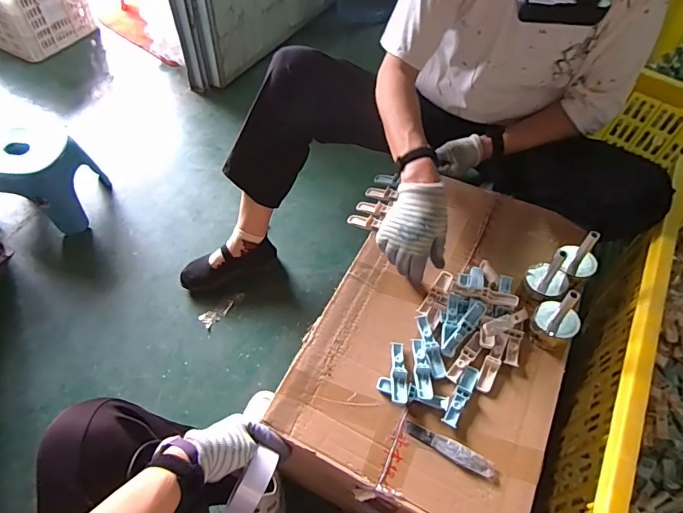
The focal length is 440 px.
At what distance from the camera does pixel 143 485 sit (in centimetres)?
44.6

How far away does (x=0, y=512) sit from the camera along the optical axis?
798 millimetres

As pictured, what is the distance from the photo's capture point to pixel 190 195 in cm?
120.4

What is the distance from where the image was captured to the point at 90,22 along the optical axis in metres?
1.480

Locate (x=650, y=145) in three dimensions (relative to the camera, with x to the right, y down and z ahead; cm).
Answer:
(72.2, -25.8, 112.2)

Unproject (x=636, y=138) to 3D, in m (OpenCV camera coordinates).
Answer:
(0.694, -0.276, 1.127)

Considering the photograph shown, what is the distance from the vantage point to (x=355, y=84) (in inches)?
37.58

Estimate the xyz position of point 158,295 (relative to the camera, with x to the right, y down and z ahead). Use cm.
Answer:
(-44.3, 9.5, 103.2)

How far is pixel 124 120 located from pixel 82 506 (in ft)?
3.916

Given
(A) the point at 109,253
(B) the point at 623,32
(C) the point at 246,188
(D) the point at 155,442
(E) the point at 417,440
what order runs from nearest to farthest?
1. (D) the point at 155,442
2. (E) the point at 417,440
3. (B) the point at 623,32
4. (C) the point at 246,188
5. (A) the point at 109,253

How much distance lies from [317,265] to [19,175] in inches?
28.96

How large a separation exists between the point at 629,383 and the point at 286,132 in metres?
0.725

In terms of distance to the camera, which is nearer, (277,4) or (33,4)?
(33,4)

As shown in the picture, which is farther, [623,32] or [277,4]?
[277,4]

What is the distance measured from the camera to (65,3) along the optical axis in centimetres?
137.5

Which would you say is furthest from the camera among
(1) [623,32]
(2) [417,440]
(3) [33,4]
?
(3) [33,4]

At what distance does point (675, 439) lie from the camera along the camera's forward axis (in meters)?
0.817

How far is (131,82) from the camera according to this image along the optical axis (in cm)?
143.3

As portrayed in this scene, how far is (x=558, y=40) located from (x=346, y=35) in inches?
38.06

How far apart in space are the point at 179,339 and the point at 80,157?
1.691 ft

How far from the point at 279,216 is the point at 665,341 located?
871 millimetres

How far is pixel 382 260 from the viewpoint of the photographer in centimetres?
75.8
